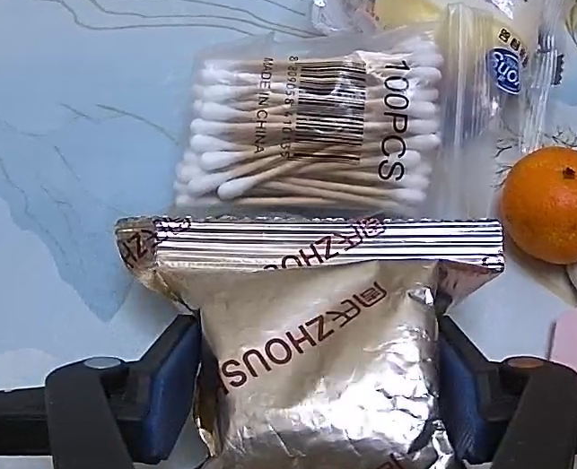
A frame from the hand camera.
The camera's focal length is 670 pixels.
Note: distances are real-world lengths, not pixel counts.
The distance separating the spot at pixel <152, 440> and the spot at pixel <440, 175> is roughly 4.9 in.
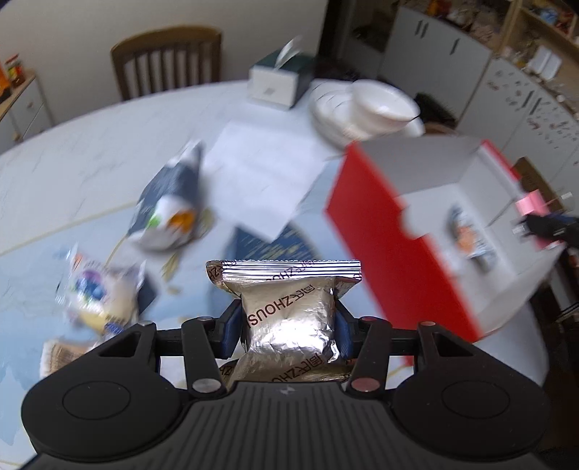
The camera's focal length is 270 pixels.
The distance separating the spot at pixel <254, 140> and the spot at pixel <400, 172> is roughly 8.6 in.
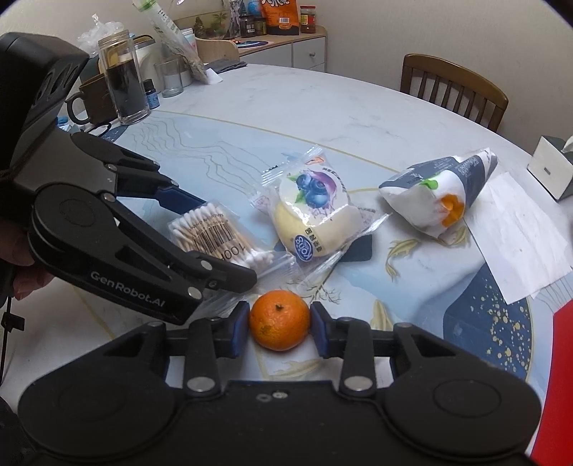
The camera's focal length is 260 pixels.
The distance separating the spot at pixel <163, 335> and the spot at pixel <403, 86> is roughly 47.2 in.
